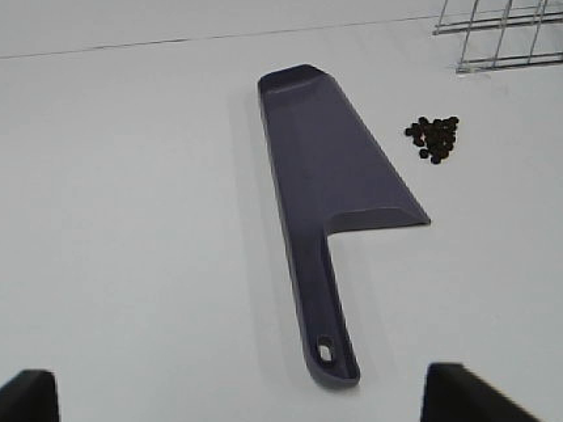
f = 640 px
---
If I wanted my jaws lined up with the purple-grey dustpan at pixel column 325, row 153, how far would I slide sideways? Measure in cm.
right: 8.1
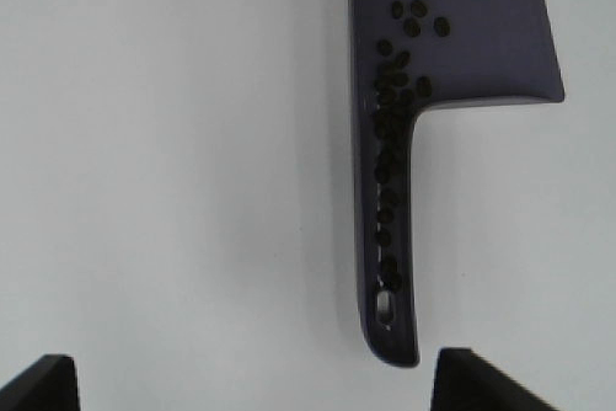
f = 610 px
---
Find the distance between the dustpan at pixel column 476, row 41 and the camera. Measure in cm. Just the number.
34.2
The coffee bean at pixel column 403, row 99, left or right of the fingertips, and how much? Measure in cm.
right: 8.7
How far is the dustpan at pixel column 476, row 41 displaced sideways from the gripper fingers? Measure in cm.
right: 12.9
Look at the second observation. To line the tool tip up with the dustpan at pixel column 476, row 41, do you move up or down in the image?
up
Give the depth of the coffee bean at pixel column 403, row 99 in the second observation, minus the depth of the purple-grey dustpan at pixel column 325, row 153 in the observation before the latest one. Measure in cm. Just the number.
-21.5
